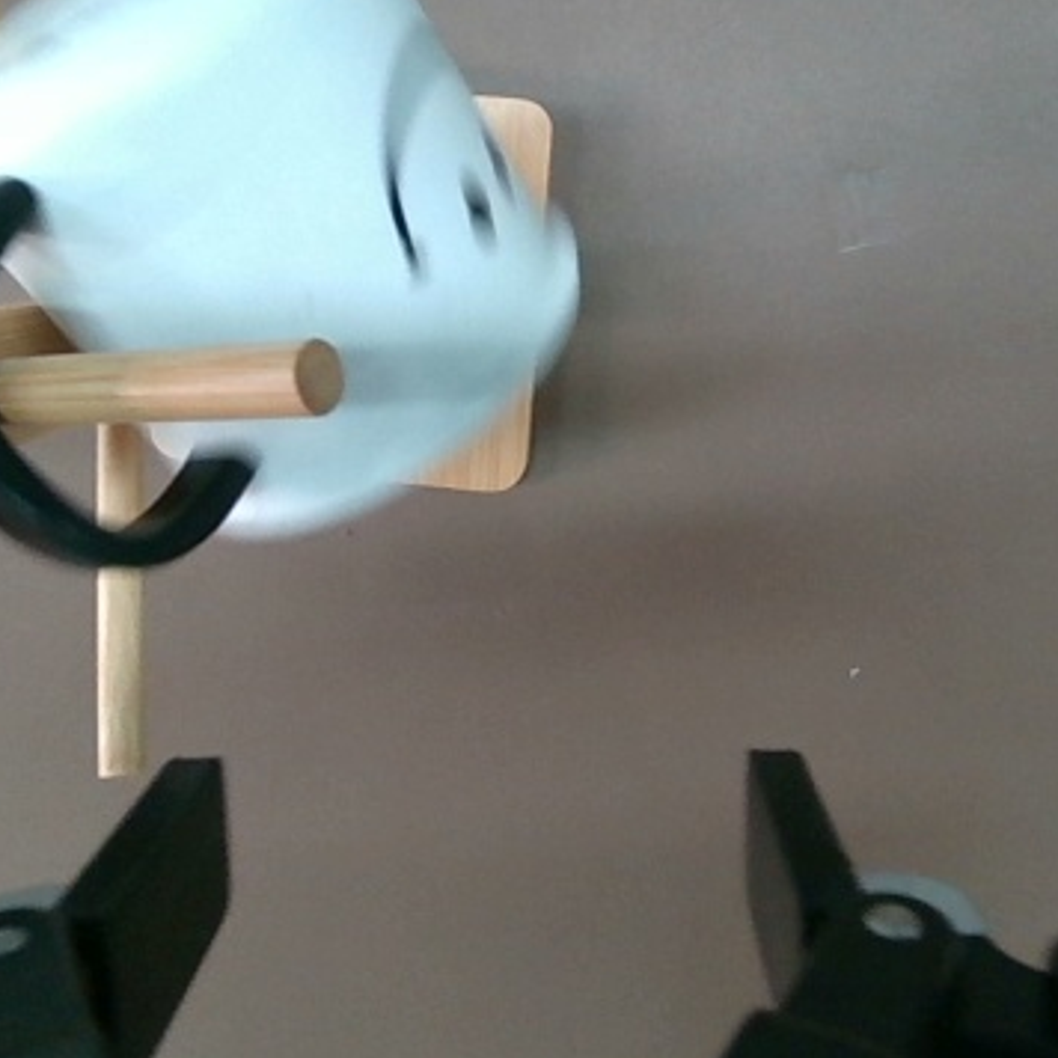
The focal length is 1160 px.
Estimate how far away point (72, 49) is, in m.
0.176
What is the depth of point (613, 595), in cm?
48.9
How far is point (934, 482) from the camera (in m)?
0.471
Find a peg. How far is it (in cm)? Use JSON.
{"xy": [185, 384], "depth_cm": 15.0}
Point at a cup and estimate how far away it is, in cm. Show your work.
Location: (242, 206)
Opposite edges: (77, 341), (458, 71)
Span in pixels = √((458 - 77)² + (341 - 71)²) = 467 px
True span ≈ 8.0 cm
Depth = focal length × true span / span in pixels = 1160 × 8.0 / 467 = 19.9 cm
